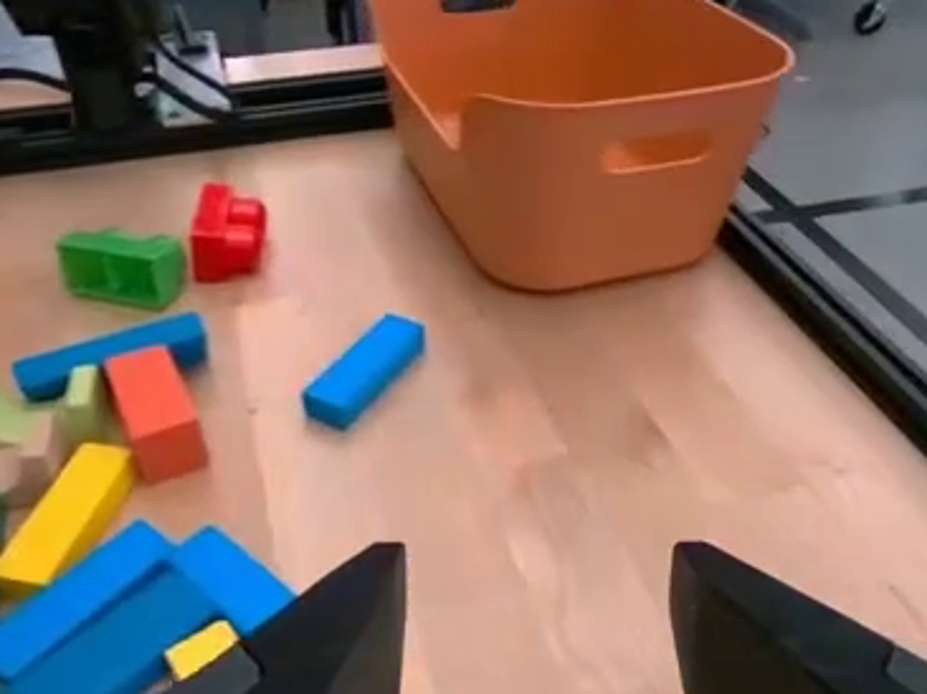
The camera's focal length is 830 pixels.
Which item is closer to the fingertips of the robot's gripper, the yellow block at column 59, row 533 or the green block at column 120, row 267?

The yellow block

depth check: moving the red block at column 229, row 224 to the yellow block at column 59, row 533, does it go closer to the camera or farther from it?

Closer

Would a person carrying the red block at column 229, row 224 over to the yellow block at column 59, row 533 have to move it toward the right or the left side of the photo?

Left

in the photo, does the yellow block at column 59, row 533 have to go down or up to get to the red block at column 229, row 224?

Up

